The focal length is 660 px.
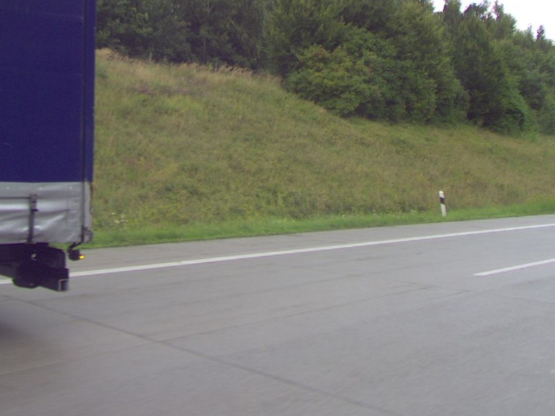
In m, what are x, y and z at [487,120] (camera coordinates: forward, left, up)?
(57.53, -16.73, 6.91)

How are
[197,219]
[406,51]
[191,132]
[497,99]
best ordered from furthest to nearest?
[497,99] → [406,51] → [191,132] → [197,219]

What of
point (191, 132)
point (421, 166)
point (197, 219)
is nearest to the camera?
point (197, 219)

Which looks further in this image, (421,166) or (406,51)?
(406,51)

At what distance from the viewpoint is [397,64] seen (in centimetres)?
4468

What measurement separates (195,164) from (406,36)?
1013 inches

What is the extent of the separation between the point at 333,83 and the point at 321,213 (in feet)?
57.9

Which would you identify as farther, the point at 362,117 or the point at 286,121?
the point at 362,117

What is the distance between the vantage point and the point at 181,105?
29.6m

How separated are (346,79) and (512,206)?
12.9m

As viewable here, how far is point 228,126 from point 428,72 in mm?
21837

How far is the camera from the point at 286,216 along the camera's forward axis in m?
23.1

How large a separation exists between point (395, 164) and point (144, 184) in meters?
17.4

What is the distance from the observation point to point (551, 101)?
6805cm

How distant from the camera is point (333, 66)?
41119 millimetres

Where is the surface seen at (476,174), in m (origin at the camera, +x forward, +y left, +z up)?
(40.38, -11.13, 1.87)

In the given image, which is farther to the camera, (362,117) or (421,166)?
(362,117)

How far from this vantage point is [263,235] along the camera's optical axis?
16543 mm

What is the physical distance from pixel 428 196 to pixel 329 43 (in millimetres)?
14855

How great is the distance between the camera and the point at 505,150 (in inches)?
1976

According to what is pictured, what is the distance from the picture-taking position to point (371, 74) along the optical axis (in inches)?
1658

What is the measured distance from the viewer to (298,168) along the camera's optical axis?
28109mm

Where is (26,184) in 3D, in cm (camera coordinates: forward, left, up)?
(553, 217, 19)
